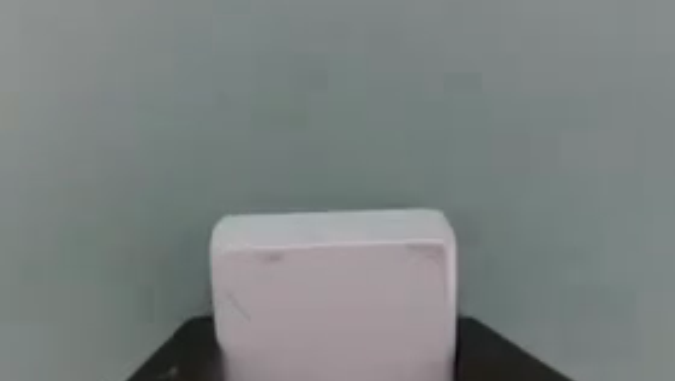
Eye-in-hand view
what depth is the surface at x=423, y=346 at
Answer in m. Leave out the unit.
0.096
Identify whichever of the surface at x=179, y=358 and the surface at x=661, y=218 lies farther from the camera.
surface at x=661, y=218
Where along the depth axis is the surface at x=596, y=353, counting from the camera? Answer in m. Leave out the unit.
0.127
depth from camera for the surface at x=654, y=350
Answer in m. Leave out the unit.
0.128
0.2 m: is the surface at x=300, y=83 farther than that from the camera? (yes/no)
No.
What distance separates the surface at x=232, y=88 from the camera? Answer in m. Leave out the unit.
0.110
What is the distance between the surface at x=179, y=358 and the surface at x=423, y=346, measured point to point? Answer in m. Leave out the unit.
0.030
